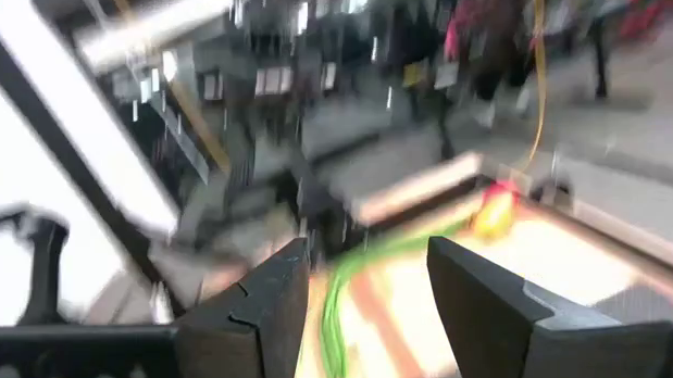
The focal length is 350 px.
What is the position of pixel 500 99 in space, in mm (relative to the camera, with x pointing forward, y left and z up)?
(3442, -1623, 886)

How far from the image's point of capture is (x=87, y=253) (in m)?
2.879

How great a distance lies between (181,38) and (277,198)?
2.873 metres

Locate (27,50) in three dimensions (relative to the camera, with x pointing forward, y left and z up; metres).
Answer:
(2.763, 2.422, 1.087)

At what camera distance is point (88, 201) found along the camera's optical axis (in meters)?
0.618

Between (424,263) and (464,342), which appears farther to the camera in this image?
(424,263)

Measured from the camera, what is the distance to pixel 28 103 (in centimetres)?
56.0

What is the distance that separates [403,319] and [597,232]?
32.1 cm

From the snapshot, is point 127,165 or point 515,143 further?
point 127,165

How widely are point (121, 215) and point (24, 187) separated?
2638 mm

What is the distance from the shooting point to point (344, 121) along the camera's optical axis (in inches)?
50.60

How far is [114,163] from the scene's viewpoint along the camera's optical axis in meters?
3.222

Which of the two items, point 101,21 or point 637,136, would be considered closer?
point 637,136

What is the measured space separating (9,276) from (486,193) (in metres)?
2.753

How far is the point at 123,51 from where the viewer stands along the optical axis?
321.0 cm

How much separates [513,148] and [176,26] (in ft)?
10.288

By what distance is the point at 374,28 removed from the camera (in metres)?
3.529

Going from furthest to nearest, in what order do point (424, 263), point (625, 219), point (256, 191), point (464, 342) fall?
1. point (625, 219)
2. point (256, 191)
3. point (424, 263)
4. point (464, 342)

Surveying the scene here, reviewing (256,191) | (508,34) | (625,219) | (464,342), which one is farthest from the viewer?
(508,34)

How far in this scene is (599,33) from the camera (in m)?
2.721

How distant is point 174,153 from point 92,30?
1252 millimetres

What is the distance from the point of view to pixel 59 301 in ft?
2.281

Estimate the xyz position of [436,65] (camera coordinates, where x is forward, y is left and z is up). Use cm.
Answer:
(263.1, -75.3, 92.8)
